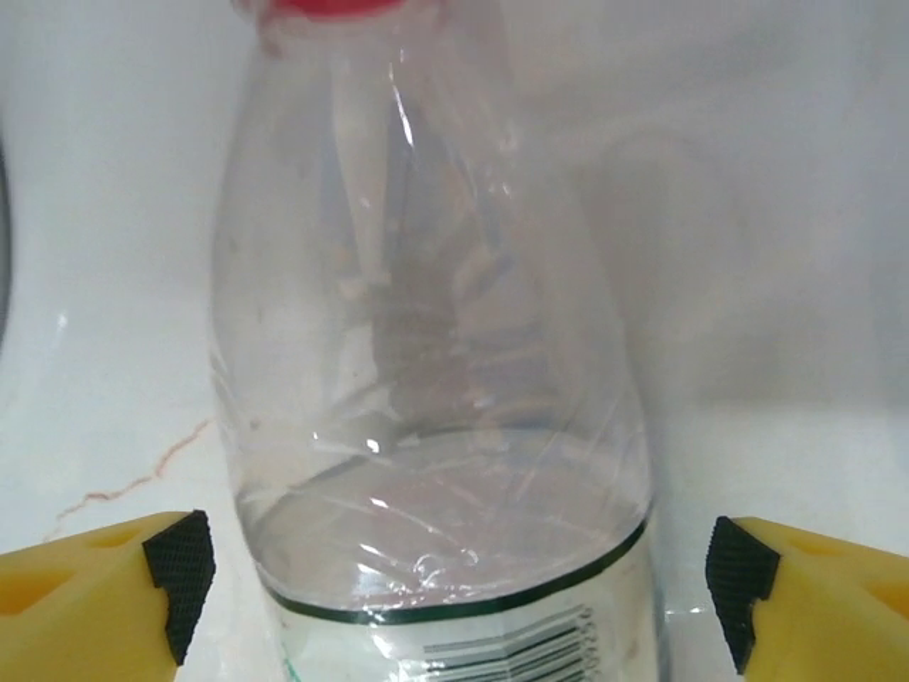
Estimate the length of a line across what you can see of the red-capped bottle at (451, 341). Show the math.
Real size ≈ 9.6 cm
Edge pixels: (210, 351), (622, 334)
Apparent size = √((622 − 210)² + (351 − 334)²) = 412 px
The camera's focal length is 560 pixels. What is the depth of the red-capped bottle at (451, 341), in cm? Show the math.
Distance from the camera = focal length × real size ÷ apparent size = 560 × 9.6 ÷ 412 = 13.0 cm
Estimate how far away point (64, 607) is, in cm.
6.2
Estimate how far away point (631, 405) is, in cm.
11.5
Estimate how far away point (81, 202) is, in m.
0.135
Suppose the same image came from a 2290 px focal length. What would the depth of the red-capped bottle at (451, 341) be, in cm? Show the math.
Distance from the camera = focal length × real size ÷ apparent size = 2290 × 9.6 ÷ 412 = 53.4 cm
